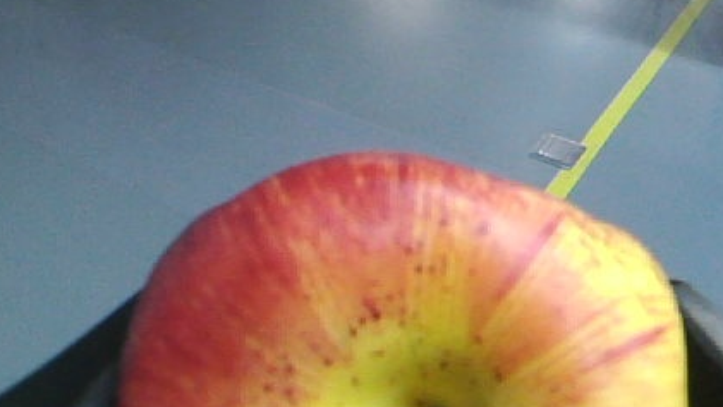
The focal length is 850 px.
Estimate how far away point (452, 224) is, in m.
0.090
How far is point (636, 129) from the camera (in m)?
2.234
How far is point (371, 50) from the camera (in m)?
2.566
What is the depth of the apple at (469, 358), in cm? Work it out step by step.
Actual size ≈ 5.9 cm
Edge pixels: (122, 358), (684, 358)
Size in pixels = 684 - 122 = 562 px
Distance = focal length × actual size / size in pixels = 850 × 5.9 / 562 = 8.9 cm
